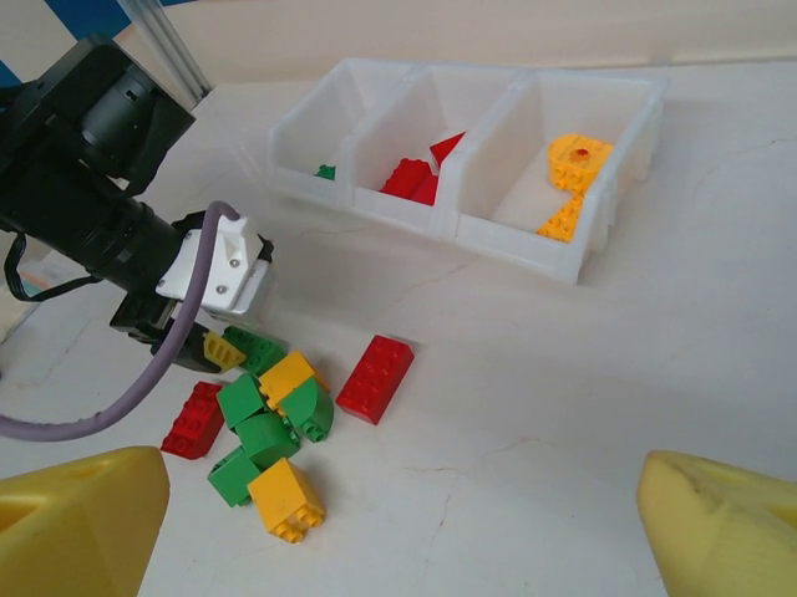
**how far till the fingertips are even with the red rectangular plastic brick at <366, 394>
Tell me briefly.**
Estimated 0.222 m.

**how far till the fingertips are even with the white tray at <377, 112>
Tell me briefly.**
Estimated 0.446 m.

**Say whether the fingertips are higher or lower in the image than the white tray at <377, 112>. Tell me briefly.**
The fingertips are lower in the image.

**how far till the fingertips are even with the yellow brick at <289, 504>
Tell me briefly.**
Estimated 0.152 m.

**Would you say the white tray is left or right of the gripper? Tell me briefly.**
The white tray? left.

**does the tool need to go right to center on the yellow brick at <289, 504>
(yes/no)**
No

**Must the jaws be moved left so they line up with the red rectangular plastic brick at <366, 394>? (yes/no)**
Yes

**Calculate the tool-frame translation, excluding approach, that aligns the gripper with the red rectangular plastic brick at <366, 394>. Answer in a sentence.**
It's 0.025 m left and 0.154 m down in the gripper's frame.

